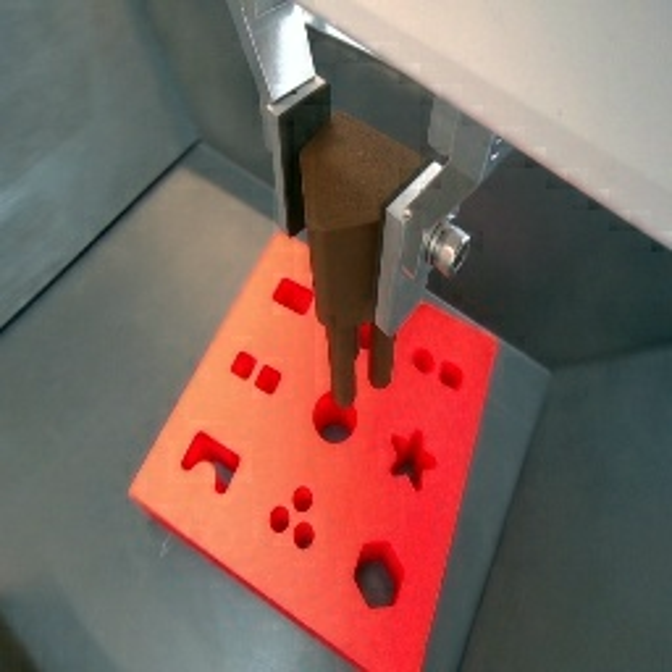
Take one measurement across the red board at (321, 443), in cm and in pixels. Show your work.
True size ~ 23.1 cm
Endpoints: (194, 372), (456, 518)
Size in pixels = sqrt((456 - 194)**2 + (518 - 372)**2) = 300 px
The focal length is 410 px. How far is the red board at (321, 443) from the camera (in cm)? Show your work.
Depth = focal length * true size / size in pixels = 410 * 23.1 / 300 = 31.6 cm
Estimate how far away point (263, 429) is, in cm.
33.4
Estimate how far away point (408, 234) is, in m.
0.11
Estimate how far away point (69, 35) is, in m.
0.47
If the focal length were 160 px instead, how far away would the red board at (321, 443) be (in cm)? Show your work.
Depth = focal length * true size / size in pixels = 160 * 23.1 / 300 = 12.3 cm
